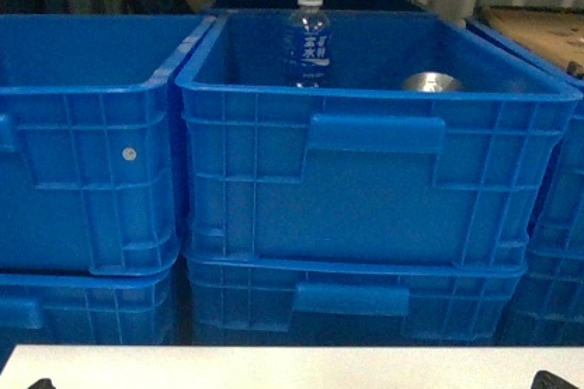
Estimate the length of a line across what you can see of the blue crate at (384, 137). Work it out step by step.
Real span ~ 29.2 cm
Opposite edges: (189, 134), (555, 141)
Apparent span = sqrt((555 - 189)**2 + (141 - 134)**2) = 366 px
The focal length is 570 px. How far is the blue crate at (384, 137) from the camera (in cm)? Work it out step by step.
Depth = focal length * real span / apparent span = 570 * 29.2 / 366 = 45.5 cm
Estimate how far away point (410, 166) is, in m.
0.461
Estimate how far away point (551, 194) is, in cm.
51.9
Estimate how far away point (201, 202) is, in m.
0.495
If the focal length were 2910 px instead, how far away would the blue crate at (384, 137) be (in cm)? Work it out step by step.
Depth = focal length * real span / apparent span = 2910 * 29.2 / 366 = 232.2 cm
